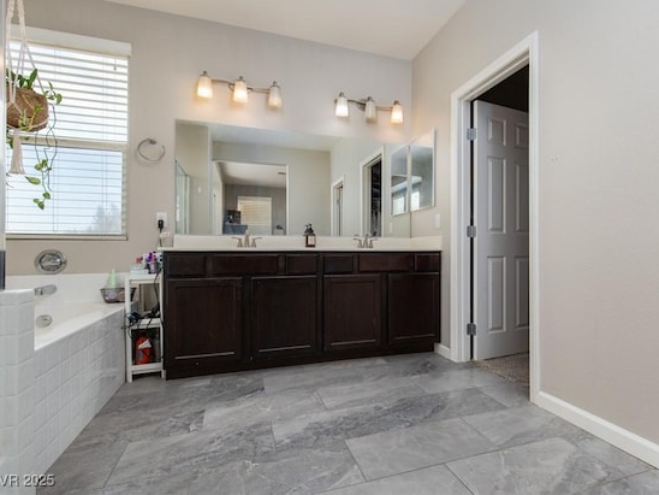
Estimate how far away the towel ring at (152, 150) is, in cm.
267.8
